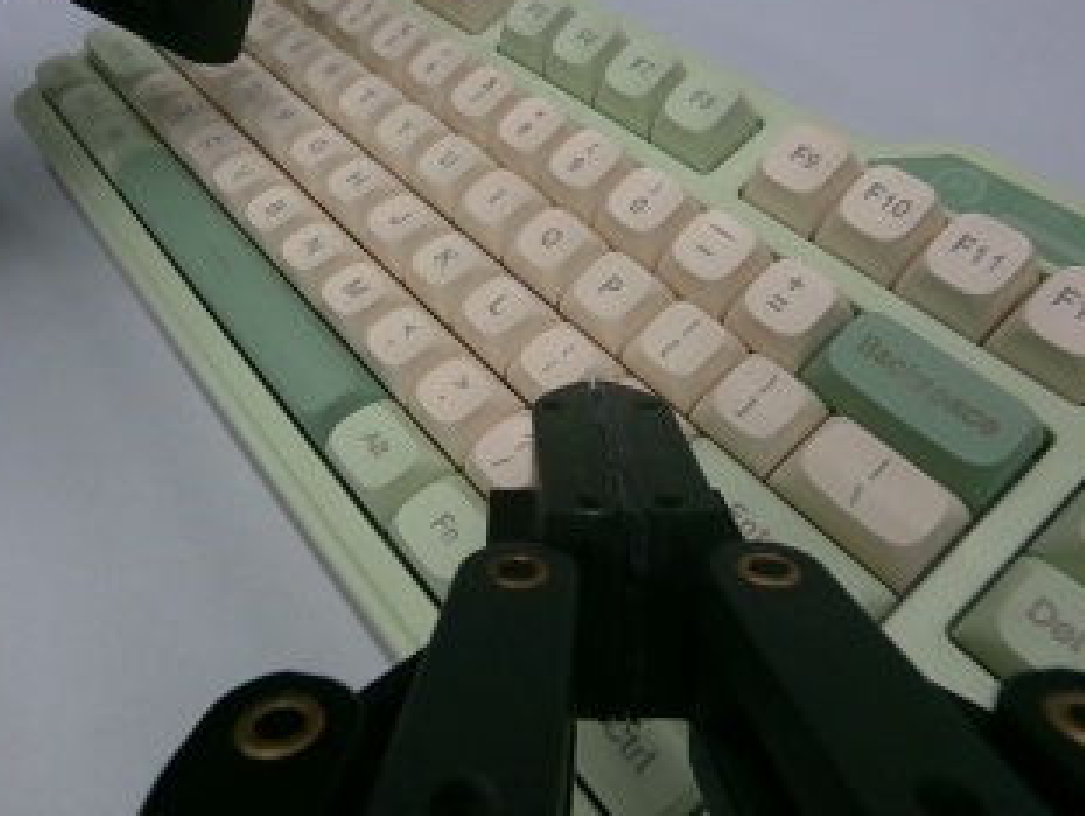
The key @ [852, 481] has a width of 1.7 centimetres.
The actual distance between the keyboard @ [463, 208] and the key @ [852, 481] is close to 10.2 centimetres.
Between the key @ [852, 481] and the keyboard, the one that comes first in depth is the key.
